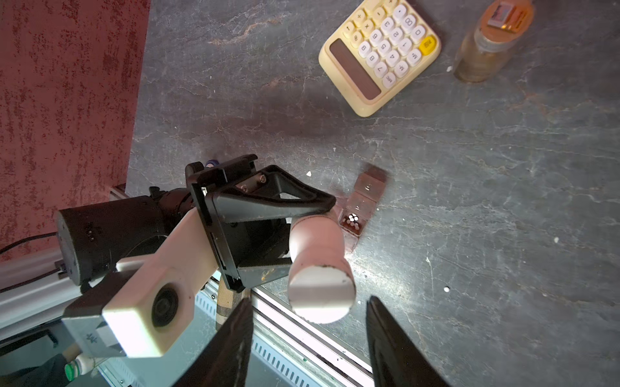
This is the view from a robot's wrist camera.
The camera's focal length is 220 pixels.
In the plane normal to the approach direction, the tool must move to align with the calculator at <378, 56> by 105 mm right and 104 mm up.
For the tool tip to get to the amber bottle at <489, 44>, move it 172 mm right, 108 mm up and 173 mm forward.
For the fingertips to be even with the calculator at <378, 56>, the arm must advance 286 mm.
